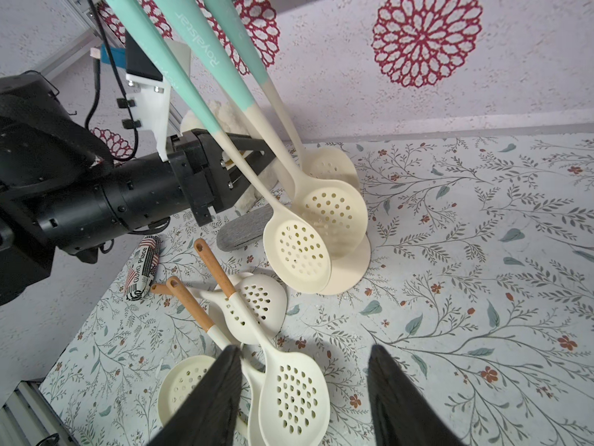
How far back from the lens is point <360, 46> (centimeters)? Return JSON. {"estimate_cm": 47.0}
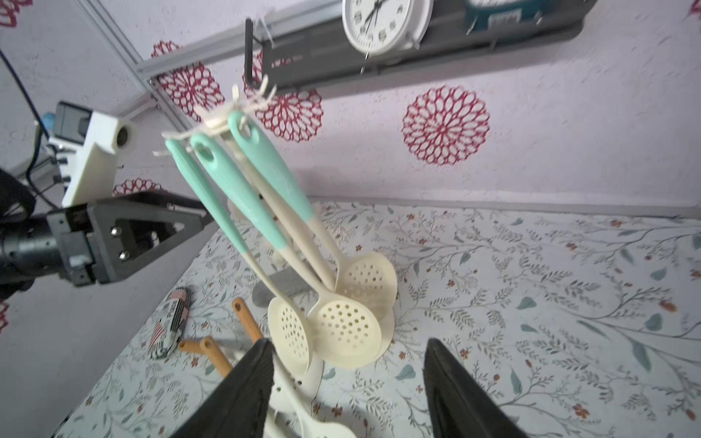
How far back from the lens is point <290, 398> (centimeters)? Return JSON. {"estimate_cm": 39.3}
